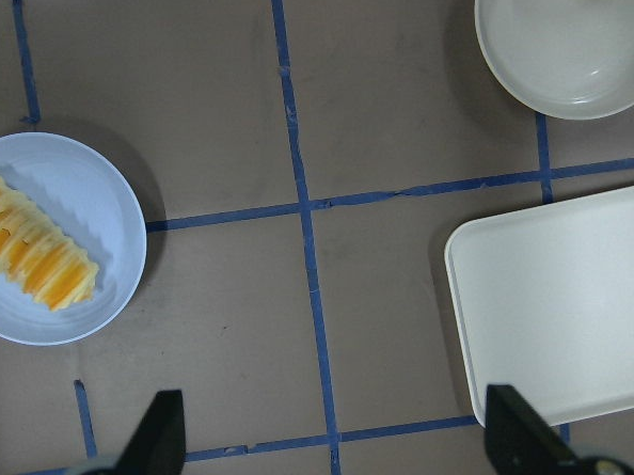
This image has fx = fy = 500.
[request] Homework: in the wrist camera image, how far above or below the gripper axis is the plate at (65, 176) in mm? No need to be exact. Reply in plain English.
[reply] Approximately 63 mm up.
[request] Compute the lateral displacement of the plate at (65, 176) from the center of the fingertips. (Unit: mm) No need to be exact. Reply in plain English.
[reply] It comes to 234 mm left.
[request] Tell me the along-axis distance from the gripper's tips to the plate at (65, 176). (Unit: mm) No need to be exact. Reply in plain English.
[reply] The plate at (65, 176) is 327 mm ahead.
